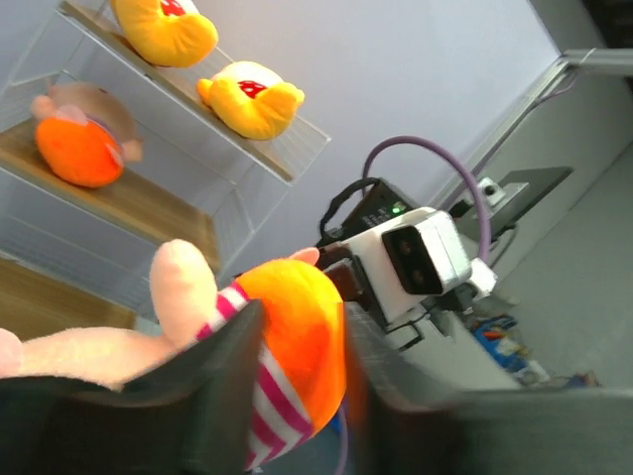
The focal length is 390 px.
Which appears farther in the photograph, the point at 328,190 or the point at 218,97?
the point at 328,190

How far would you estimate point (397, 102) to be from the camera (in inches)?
29.73

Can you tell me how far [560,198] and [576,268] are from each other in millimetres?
461

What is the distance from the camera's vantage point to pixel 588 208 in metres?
2.411

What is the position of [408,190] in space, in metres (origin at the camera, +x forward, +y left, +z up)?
(0.843, -0.198, 0.102)

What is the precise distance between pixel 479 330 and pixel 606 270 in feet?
2.610

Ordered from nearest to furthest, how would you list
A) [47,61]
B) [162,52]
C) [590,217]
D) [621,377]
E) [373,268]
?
[373,268]
[162,52]
[47,61]
[621,377]
[590,217]

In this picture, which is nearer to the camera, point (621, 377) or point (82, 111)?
point (82, 111)

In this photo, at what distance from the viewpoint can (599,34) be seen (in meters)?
2.137

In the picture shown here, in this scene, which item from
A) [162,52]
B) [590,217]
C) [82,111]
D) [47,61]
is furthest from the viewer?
[590,217]

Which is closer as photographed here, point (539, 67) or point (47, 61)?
point (47, 61)

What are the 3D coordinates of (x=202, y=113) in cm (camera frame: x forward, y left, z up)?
(44.7, 12.9, 14.0)

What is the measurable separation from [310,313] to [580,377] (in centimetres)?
248.6

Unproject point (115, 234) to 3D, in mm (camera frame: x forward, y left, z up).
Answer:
(696, 355, 5)

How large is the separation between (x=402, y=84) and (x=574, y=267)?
214.9 cm

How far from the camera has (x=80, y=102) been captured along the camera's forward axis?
1.517 ft

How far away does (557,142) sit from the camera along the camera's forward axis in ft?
7.500

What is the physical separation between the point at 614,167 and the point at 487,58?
225.4 centimetres

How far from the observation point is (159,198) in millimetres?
607

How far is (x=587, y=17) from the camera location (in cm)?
208.5

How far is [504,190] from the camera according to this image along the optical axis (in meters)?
0.801

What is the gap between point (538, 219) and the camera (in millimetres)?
2479

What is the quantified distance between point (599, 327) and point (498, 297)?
58.9 cm
